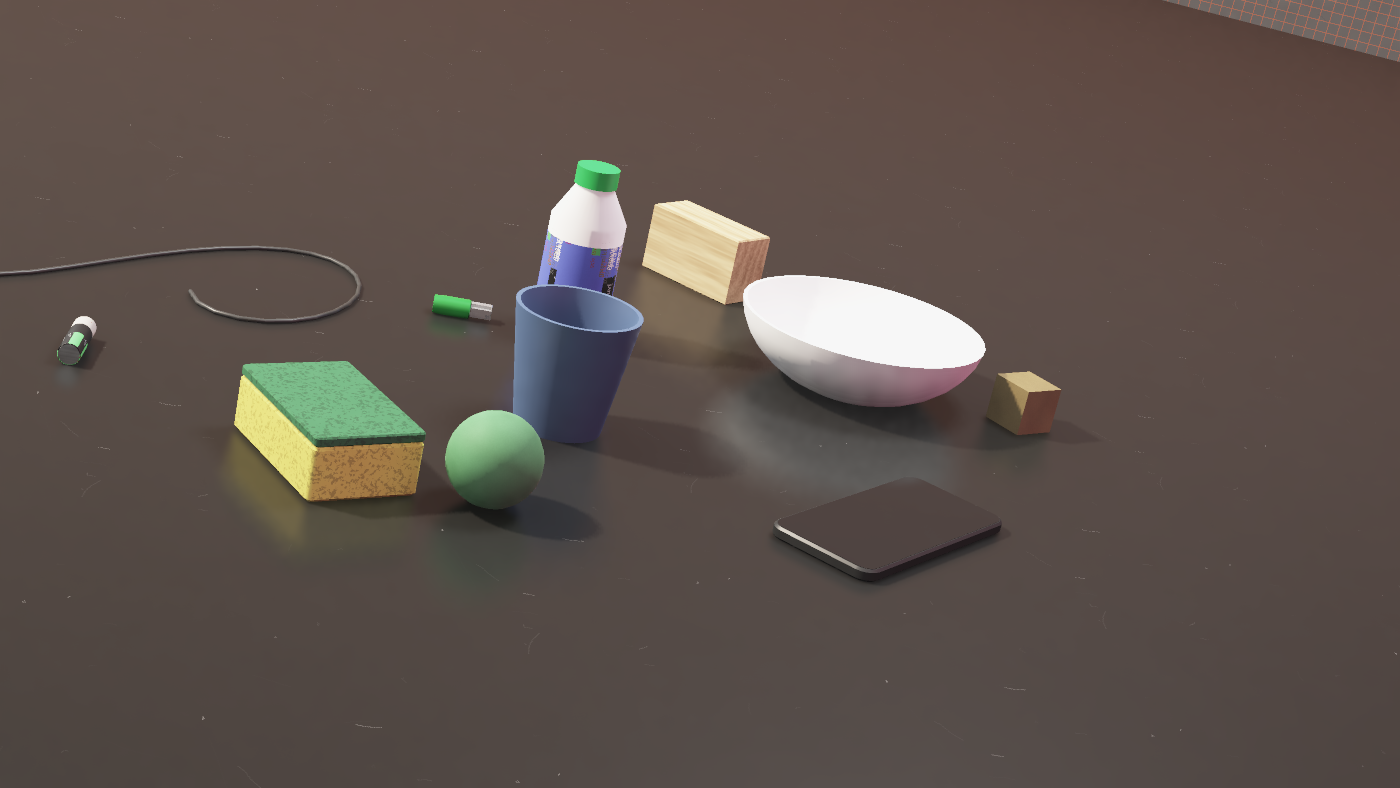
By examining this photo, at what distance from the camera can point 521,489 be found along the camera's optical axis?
129.8 centimetres

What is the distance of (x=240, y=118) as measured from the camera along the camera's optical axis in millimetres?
1962

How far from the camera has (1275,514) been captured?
158.2 centimetres

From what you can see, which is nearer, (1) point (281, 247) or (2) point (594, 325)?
(2) point (594, 325)

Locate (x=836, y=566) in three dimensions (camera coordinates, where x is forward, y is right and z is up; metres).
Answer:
(1.339, 0.080, -0.101)

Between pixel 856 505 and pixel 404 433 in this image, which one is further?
pixel 856 505

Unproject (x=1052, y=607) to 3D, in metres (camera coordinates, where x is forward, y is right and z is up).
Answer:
(1.355, 0.208, -0.126)

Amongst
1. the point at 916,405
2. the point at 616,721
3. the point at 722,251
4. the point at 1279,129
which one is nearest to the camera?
the point at 616,721

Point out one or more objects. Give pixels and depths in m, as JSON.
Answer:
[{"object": "bottle", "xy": [586, 232], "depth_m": 1.571}, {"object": "ball", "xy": [494, 459], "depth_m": 1.286}]

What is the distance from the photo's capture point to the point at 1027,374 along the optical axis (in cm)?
164.8

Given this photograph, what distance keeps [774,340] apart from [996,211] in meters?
0.68

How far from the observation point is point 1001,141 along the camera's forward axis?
2.50 metres

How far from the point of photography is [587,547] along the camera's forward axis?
1.30m

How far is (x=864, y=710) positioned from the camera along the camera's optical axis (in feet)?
3.88

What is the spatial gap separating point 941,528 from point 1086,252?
0.78m

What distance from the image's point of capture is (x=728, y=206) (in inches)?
79.66

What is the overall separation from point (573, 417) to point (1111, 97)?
1.59 metres

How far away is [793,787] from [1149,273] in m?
1.12
